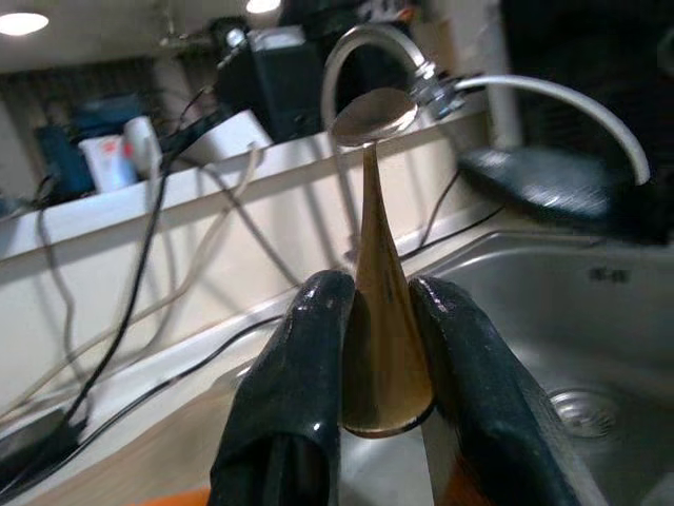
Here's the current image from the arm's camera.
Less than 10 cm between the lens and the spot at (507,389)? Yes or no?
Yes.
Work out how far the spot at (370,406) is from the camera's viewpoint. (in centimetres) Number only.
8.2
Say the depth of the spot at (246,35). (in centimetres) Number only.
65.3
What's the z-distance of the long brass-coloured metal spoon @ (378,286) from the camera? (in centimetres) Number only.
9.8
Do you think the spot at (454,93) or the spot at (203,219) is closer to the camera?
spot at (454,93)
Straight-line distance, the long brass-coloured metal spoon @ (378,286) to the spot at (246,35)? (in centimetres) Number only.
67.4
